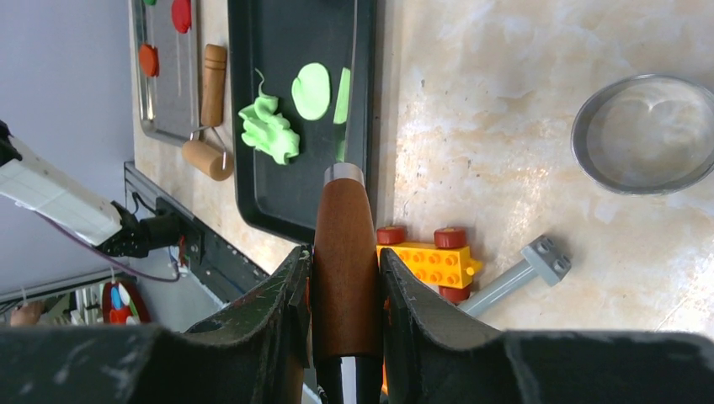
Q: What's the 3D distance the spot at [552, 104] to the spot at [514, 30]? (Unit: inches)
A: 2.5 inches
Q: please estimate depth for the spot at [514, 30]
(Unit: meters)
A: 0.270 meters
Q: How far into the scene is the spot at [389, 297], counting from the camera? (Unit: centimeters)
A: 9.9 centimeters
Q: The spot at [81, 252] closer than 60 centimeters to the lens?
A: Nope
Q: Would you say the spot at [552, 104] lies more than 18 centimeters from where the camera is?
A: Yep
